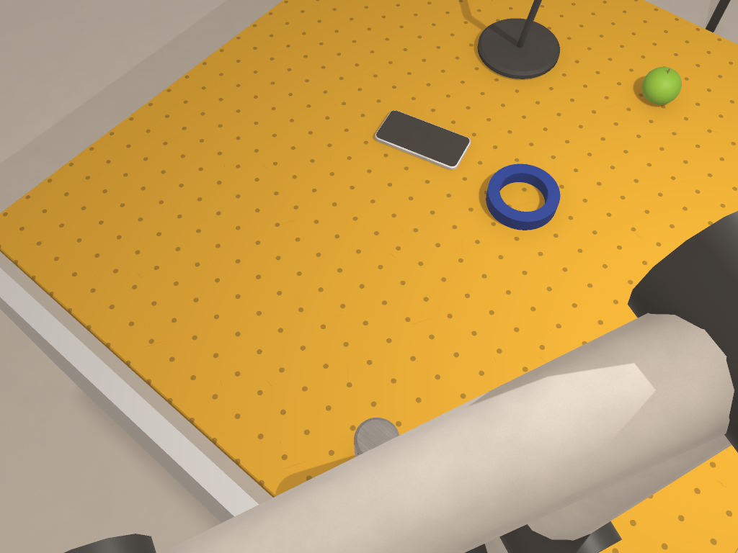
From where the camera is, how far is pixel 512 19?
1.316 meters

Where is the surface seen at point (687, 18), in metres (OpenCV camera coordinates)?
(1.016, -0.823, 2.234)

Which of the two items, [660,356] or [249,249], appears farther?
[249,249]

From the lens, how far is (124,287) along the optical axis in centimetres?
105.2

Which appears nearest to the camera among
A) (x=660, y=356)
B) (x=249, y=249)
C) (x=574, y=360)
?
(x=660, y=356)

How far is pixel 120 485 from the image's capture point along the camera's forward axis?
150.9 centimetres

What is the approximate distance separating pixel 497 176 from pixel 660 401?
78.0 centimetres

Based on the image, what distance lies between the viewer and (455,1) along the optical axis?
1.369 meters

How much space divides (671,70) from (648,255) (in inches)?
13.81

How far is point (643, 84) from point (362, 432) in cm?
81.3

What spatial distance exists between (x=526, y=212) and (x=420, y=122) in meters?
0.255

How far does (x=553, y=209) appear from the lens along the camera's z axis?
1089 millimetres

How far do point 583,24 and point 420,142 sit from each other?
17.22 inches

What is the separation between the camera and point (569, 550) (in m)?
0.640

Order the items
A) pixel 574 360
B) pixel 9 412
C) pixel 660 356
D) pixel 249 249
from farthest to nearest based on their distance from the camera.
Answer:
pixel 9 412 → pixel 249 249 → pixel 574 360 → pixel 660 356

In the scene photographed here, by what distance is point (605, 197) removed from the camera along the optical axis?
1.130m

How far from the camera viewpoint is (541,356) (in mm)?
992

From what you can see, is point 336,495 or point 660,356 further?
point 336,495

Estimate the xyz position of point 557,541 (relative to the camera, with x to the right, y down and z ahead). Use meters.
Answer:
(0.174, 0.245, 0.646)

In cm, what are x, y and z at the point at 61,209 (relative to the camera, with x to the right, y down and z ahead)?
(-49.3, -10.7, 112.4)

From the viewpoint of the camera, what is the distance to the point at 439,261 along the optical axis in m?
1.071

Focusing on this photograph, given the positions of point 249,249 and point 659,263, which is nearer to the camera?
point 659,263

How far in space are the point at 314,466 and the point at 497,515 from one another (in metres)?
0.548
